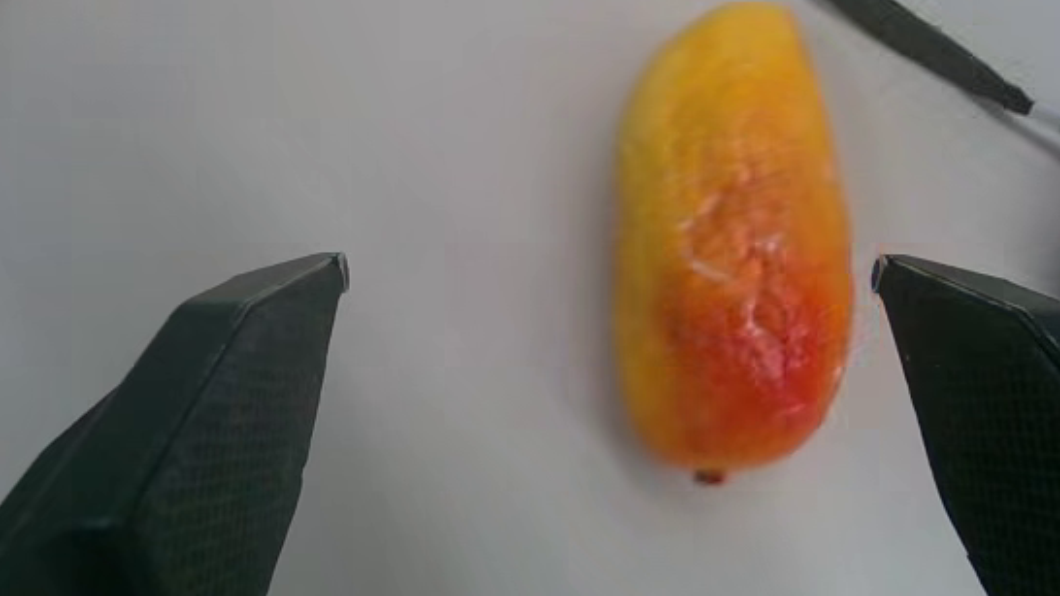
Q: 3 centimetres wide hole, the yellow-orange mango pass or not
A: no
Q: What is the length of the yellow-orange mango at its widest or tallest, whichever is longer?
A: It's 10 centimetres long.
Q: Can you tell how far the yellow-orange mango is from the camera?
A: Somewhere near 15 centimetres.
